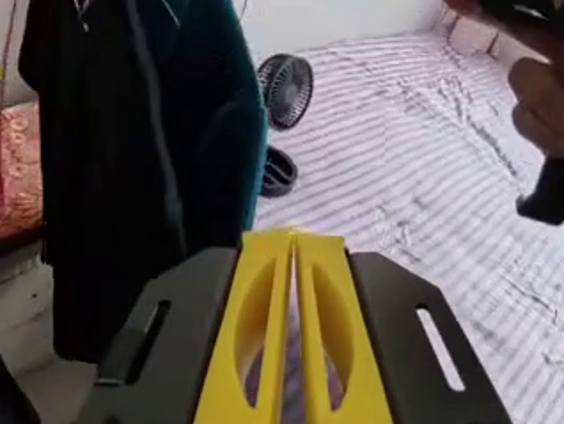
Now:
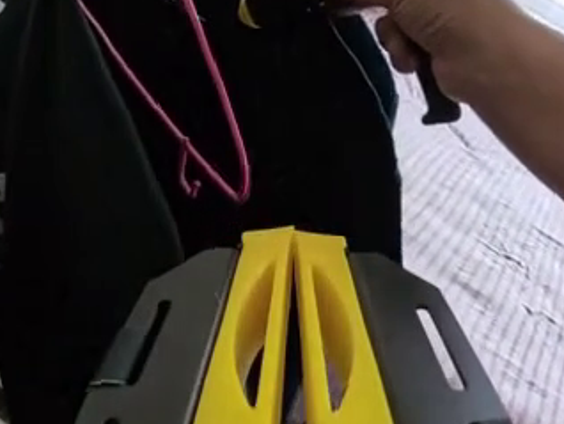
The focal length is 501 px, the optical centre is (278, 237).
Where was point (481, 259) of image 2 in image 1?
[502, 298]
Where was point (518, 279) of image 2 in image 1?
[542, 323]
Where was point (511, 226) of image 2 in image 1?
[546, 264]
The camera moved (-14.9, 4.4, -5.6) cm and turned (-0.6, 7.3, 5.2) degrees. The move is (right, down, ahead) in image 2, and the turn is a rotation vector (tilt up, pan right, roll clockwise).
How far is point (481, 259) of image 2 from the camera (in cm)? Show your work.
In image 1: (502, 298)
Lens distortion: too large to triangulate
Depth by eye ≈ 159.6 cm
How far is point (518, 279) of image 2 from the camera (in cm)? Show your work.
In image 1: (542, 323)
Lens distortion: too large to triangulate
Depth by eye ≈ 158.0 cm
